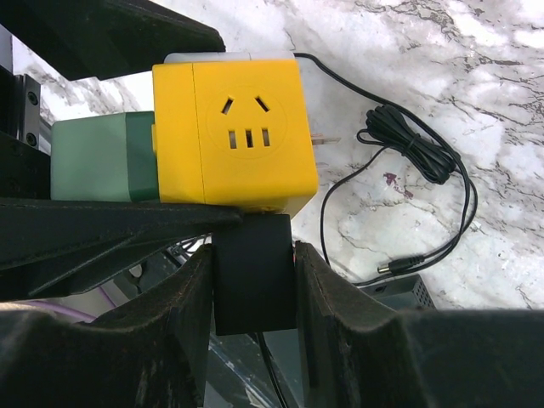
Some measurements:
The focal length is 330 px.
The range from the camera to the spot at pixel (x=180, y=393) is 0.078 m.
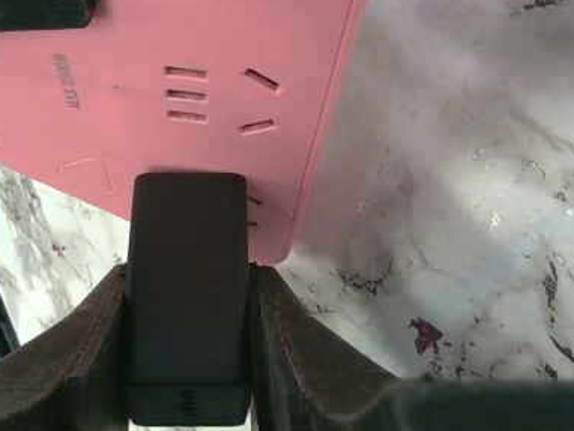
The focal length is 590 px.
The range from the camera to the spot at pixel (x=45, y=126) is 0.118 m.
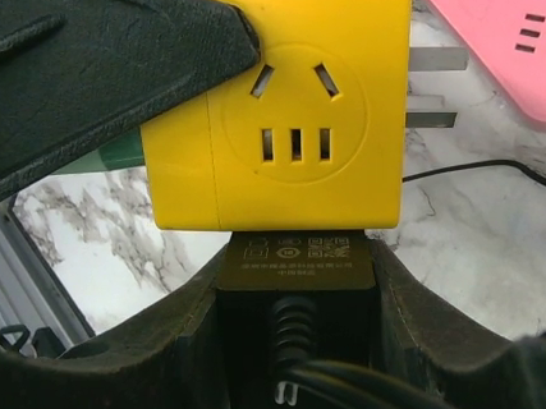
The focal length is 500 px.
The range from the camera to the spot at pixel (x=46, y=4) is 0.094 m.
